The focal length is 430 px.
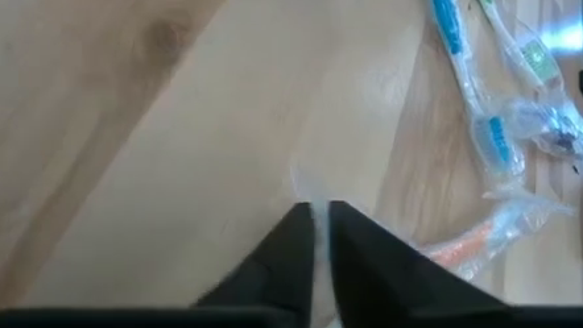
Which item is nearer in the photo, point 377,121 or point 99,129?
point 99,129

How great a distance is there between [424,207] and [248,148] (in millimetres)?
91

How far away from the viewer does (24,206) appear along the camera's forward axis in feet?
0.28

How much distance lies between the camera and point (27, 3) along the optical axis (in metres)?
0.09

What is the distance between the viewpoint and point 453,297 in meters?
0.06

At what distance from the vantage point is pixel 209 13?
0.406 feet

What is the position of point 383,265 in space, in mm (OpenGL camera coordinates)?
(15, -17, -72)

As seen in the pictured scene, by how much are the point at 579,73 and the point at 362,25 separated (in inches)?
12.85

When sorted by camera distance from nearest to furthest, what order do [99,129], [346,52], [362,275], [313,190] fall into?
[362,275], [99,129], [313,190], [346,52]

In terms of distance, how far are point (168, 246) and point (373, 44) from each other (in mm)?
121

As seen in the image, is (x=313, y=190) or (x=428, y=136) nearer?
(x=313, y=190)

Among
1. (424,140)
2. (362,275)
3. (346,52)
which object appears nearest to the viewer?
(362,275)

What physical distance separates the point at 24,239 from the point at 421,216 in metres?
0.14

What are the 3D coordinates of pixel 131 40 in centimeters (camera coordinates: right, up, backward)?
(-4.1, 3.1, -10.6)

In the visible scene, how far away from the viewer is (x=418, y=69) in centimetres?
19.9

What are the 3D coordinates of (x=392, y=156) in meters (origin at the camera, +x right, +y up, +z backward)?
(0.040, 0.003, -0.172)

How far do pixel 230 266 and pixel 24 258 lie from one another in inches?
1.91

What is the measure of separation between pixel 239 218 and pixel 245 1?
6.9cm

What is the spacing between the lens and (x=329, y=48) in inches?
6.21

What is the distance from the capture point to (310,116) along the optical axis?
145 millimetres

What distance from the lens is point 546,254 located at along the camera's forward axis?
26.1cm

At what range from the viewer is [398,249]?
0.256ft
